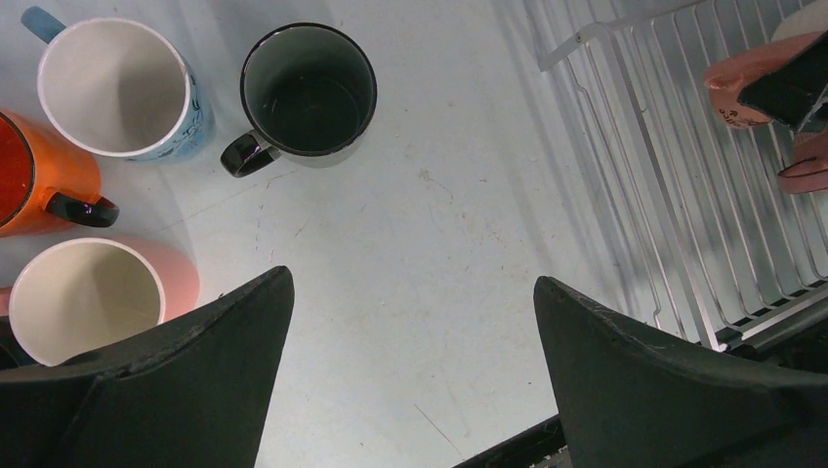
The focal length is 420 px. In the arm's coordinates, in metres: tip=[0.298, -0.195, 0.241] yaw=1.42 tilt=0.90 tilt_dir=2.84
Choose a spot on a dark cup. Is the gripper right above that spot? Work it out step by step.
Dark cup: at (309, 80)
Where the gripper would land: (366, 258)
Offset right in the image ≈ -0.048 m
Offset up in the image ≈ 0.152 m
Image right, in the arm's axes = (cos(yaw), sin(yaw)) = (cos(1.42), sin(1.42)) = (0.150, 0.989)
Image up, in the arm's axes = (-sin(yaw), cos(yaw)) = (-0.989, 0.150)
Move = offset right × image right + offset up × image up = -0.048 × (0.150, 0.989) + 0.152 × (-0.989, 0.150) = (-0.158, -0.025) m
New position = tip + move = (0.298, -0.195) + (-0.158, -0.025) = (0.140, -0.220) m
Length of the move = √((-0.158)² + (-0.025)²) = 0.160 m
Lined up (within 0.02 m)? 0.160 ≥ 0.02, so no
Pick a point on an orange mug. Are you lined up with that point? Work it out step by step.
Orange mug: at (50, 175)
Where the gripper would land: (366, 258)
Offset right in the image ≈ -0.206 m
Offset up in the image ≈ 0.060 m
Image right, in the arm's axes = (cos(yaw), sin(yaw)) = (cos(1.42), sin(1.42)) = (0.150, 0.989)
Image up, in the arm's axes = (-sin(yaw), cos(yaw)) = (-0.989, 0.150)
Move = offset right × image right + offset up × image up = -0.206 × (0.150, 0.989) + 0.060 × (-0.989, 0.150) = (-0.090, -0.195) m
New position = tip + move = (0.298, -0.195) + (-0.090, -0.195) = (0.208, -0.390) m
Length of the move = √((-0.090)² + (-0.195)²) = 0.215 m
Lined up (within 0.02 m)? 0.215 ≥ 0.02, so no
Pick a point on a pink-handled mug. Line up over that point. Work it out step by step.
Pink-handled mug: at (102, 288)
Where the gripper would land: (366, 258)
Offset right in the image ≈ -0.202 m
Offset up in the image ≈ -0.018 m
Image right, in the arm's axes = (cos(yaw), sin(yaw)) = (cos(1.42), sin(1.42)) = (0.150, 0.989)
Image up, in the arm's axes = (-sin(yaw), cos(yaw)) = (-0.989, 0.150)
Move = offset right × image right + offset up × image up = -0.202 × (0.150, 0.989) + (-0.018) × (-0.989, 0.150) = (-0.012, -0.202) m
New position = tip + move = (0.298, -0.195) + (-0.012, -0.202) = (0.286, -0.397) m
Length of the move = √((-0.012)² + (-0.202)²) = 0.202 m
Lined up already (within 0.02 m)? 0.202 ≥ 0.02, so no
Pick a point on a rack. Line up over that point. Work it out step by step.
Rack: at (723, 239)
Where the gripper would land: (366, 258)
Offset right in the image ≈ 0.379 m
Offset up in the image ≈ 0.013 m
Image right, in the arm's axes = (cos(yaw), sin(yaw)) = (cos(1.42), sin(1.42)) = (0.150, 0.989)
Image up, in the arm's axes = (-sin(yaw), cos(yaw)) = (-0.989, 0.150)
Move = offset right × image right + offset up × image up = 0.379 × (0.150, 0.989) + 0.013 × (-0.989, 0.150) = (0.044, 0.377) m
New position = tip + move = (0.298, -0.195) + (0.044, 0.377) = (0.342, 0.182) m
Length of the move = √(0.044² + 0.377²) = 0.380 m
Lined up already (within 0.02 m)? 0.380 ≥ 0.02, so no
